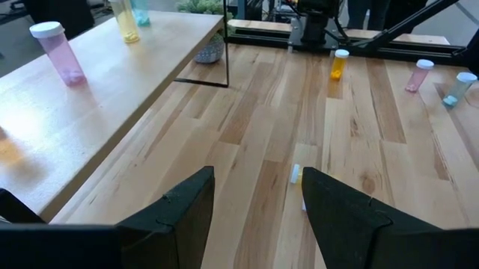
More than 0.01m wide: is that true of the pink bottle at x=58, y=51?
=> yes
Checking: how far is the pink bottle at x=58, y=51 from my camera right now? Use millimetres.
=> The camera sees the pink bottle at x=58, y=51 at a depth of 246mm.
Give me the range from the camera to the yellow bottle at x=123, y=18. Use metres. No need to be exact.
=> The depth of the yellow bottle at x=123, y=18 is 0.32m.
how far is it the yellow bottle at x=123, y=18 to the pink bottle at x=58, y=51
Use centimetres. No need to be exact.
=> The direct distance between the yellow bottle at x=123, y=18 and the pink bottle at x=58, y=51 works out to 11cm.
